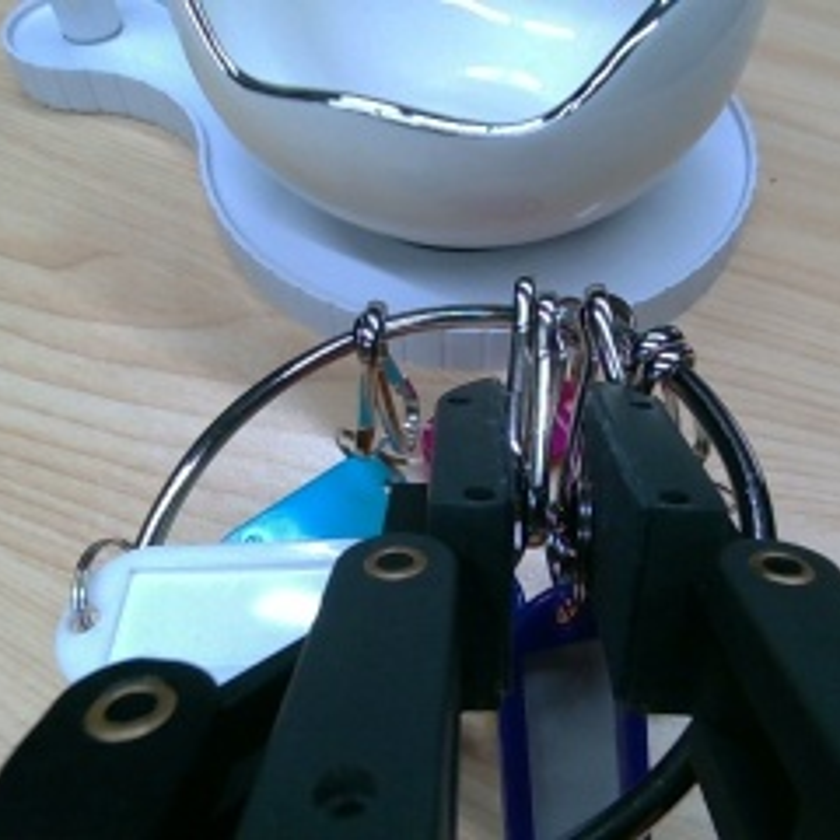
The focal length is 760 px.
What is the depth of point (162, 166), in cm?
24.2
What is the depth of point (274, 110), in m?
0.15
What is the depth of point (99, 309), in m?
0.21
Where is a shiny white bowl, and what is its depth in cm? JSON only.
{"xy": [470, 152], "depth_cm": 14.5}
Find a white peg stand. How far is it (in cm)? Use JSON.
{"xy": [92, 50], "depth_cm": 25.3}
